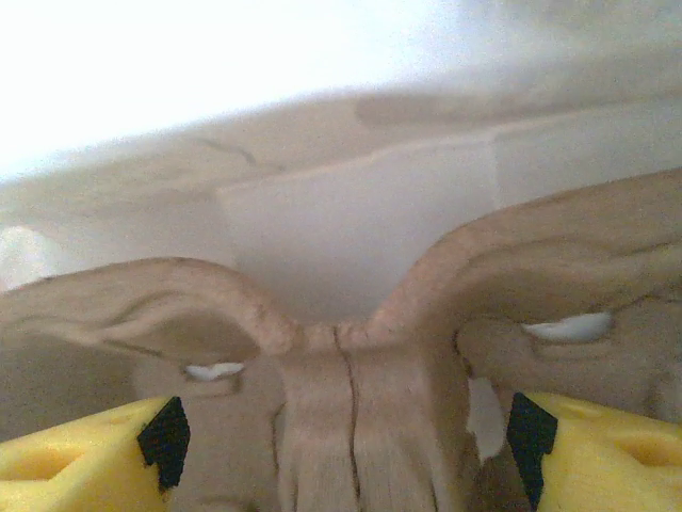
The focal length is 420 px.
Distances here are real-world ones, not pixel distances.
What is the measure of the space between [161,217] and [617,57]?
0.13m

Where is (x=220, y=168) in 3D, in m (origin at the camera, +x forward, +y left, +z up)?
(0.123, 0.037, 0.026)

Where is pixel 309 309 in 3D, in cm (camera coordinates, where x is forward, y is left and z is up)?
(12.7, 1.0, -1.6)

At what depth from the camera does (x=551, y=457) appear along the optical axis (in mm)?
77

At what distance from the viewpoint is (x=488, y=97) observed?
0.11 m

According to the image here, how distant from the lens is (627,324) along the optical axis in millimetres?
102

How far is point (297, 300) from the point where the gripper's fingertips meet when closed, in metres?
0.04

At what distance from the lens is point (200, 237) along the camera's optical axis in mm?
128

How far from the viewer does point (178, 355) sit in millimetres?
114

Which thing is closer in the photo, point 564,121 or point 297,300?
point 564,121

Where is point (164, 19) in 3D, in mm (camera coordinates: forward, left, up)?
(117, 51, 67)

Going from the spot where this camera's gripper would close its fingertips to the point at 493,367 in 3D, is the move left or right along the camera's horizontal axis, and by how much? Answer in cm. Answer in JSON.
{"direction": "right", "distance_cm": 3.7}

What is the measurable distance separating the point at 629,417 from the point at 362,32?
0.349 feet

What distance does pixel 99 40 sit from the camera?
4.74 inches

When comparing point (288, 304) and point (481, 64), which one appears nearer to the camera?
point (481, 64)

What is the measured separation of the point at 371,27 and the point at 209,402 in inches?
4.50

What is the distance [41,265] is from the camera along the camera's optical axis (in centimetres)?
13.8

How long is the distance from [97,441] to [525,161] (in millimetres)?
114

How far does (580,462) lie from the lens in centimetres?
6.8

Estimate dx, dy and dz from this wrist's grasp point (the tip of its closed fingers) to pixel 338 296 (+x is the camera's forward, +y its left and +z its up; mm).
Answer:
(31, 3, 24)

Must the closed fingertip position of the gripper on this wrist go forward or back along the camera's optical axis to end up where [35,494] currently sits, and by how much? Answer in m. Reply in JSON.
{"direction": "back", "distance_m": 0.037}

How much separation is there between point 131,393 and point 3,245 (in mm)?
69

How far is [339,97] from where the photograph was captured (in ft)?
0.37

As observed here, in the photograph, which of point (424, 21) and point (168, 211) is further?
point (168, 211)

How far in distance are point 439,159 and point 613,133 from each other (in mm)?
44
